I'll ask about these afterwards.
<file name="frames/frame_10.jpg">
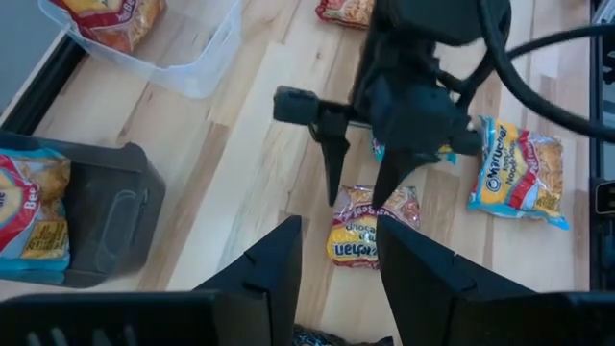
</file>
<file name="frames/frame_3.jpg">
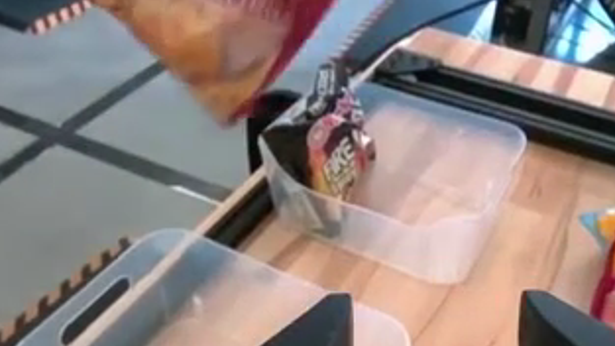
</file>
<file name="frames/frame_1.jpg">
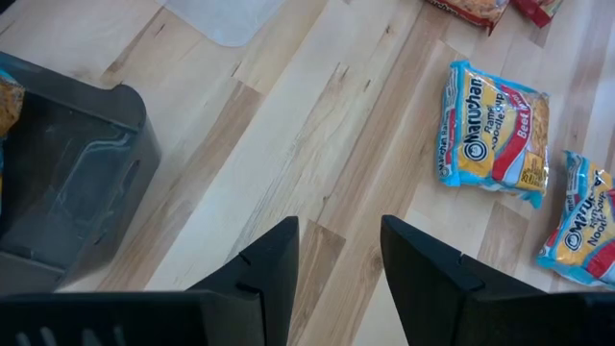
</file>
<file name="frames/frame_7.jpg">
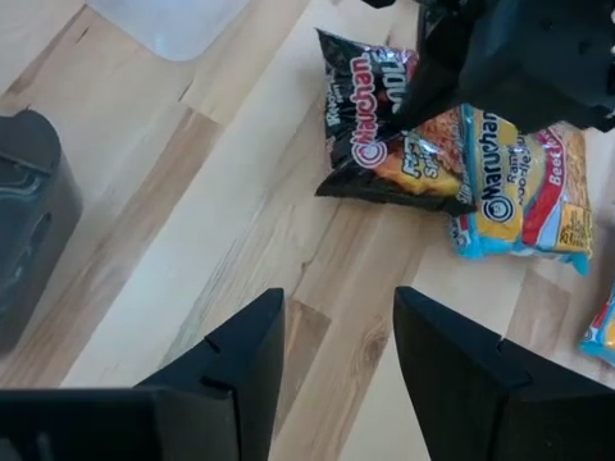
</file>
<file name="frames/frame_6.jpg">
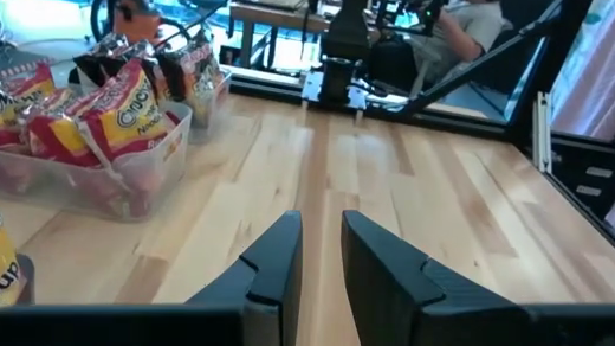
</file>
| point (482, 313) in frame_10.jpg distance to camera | 0.051 m |
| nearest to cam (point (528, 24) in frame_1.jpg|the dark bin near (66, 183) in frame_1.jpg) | the dark bin near (66, 183) in frame_1.jpg |
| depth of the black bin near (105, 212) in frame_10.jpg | 0.362 m |
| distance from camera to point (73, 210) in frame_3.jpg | 1.863 m |
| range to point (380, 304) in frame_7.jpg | 0.303 m |
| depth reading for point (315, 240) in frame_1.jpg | 0.284 m |
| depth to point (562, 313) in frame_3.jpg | 0.090 m |
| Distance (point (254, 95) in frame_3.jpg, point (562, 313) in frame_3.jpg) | 0.199 m |
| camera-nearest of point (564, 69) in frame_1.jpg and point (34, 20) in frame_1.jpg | point (34, 20) in frame_1.jpg |
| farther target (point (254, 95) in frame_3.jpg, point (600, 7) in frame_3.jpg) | point (600, 7) in frame_3.jpg |
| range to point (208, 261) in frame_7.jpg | 0.277 m |
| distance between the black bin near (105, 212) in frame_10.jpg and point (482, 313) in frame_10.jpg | 0.411 m |
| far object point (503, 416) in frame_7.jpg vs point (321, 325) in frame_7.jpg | point (321, 325) in frame_7.jpg |
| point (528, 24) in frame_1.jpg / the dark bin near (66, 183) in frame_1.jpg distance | 0.555 m |
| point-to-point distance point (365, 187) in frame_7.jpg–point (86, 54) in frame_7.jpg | 0.216 m |
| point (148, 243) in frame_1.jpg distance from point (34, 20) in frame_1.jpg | 0.222 m |
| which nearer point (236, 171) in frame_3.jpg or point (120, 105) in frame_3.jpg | point (236, 171) in frame_3.jpg |
